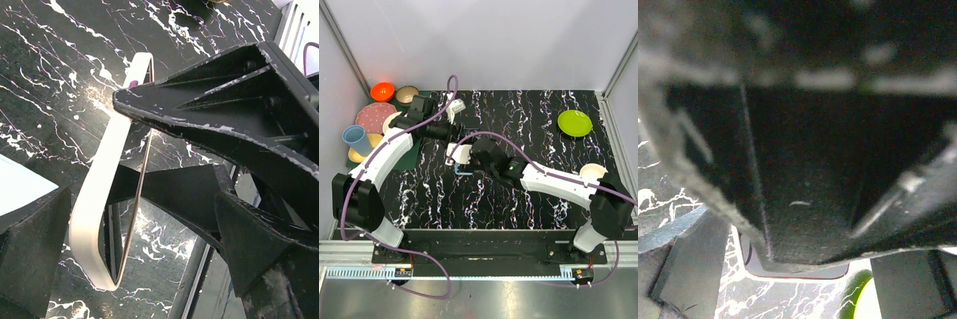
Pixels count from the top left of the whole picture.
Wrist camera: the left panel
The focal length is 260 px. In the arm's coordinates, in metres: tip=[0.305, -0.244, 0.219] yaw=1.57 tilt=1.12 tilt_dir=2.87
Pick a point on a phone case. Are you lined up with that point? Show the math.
Phone case: pixel (90, 212)
Spot straight below the gripper: (118, 197)
Gap right in the image ≈ -0.040 m
Gap up in the image ≈ -0.009 m
Image right, in the arm's axes = (cos(yaw), sin(yaw)) = (cos(1.57), sin(1.57)) = (0.001, 1.000)
Image up, in the arm's axes = (-sin(yaw), cos(yaw)) = (-1.000, 0.001)
Move = gap right × image right + gap up × image up = -0.040 × (0.001, 1.000) + (-0.009) × (-1.000, 0.001) = (0.009, -0.040) m
Target = tip + move = (0.305, -0.244) + (0.009, -0.040) = (0.314, -0.284) m
Length of the move = √(0.009² + (-0.040)²) = 0.041 m
Lined up (within 0.02 m)? 0.041 ≥ 0.02, so no
